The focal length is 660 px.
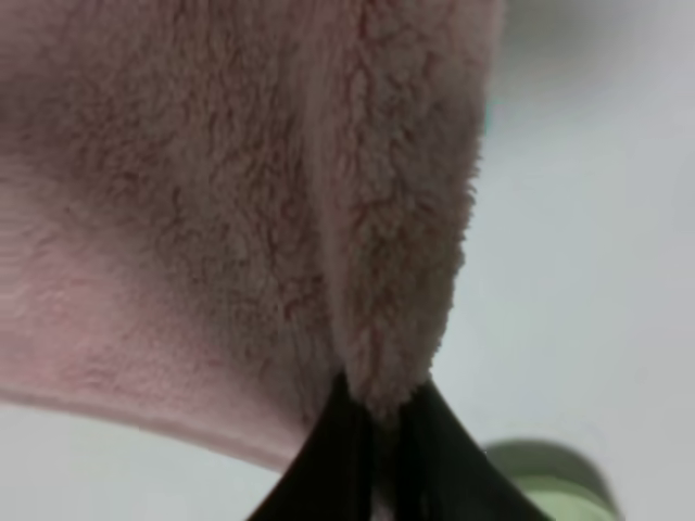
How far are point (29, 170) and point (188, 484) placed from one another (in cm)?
9.9

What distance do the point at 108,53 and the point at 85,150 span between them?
0.072 ft

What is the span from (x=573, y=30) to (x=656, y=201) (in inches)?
1.99

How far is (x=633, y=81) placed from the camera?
0.158 m

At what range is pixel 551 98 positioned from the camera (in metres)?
0.157

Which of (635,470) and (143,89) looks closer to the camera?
(143,89)

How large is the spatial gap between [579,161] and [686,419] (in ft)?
0.307

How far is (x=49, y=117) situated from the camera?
0.483 feet

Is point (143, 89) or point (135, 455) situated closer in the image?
point (143, 89)

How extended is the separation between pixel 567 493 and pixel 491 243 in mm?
89

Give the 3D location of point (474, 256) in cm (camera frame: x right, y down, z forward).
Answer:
(3.3, 0.0, 17.3)

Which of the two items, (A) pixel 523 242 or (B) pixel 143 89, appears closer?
(B) pixel 143 89

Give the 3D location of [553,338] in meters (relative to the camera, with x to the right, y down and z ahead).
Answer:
(0.058, 0.023, 0.186)

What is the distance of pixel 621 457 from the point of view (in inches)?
8.09

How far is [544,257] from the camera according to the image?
17.5cm

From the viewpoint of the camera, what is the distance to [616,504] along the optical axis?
21.2cm

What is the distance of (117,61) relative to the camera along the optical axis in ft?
0.461

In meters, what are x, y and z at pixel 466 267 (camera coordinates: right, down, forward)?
(0.032, 0.003, 0.174)

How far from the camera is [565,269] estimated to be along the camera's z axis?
17.7cm

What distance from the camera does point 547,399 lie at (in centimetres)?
19.4

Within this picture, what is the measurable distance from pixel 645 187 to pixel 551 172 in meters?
0.026
